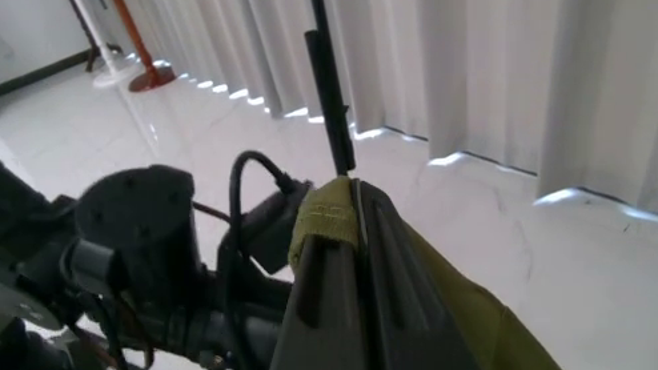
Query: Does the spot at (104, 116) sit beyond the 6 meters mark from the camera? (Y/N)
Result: N
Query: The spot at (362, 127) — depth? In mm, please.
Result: 1890 millimeters
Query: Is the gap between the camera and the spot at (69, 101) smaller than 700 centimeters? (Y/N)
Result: Y
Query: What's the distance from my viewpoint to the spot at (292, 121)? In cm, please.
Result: 215.0 centimeters
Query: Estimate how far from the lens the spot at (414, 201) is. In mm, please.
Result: 1488 millimeters
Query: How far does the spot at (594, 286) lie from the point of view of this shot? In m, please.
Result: 1.088 meters
